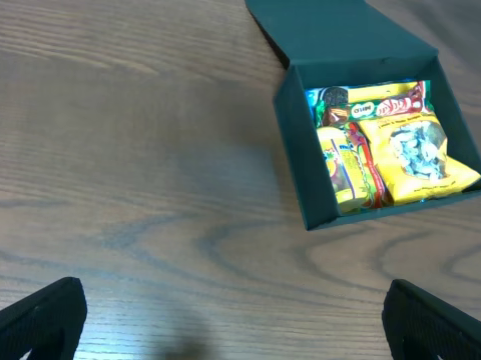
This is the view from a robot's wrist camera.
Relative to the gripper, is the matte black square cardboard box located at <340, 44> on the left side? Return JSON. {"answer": false}
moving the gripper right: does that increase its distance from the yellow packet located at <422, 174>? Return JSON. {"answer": false}
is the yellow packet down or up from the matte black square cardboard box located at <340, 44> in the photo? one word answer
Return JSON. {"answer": "down"}
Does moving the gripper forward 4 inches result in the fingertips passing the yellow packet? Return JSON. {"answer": false}
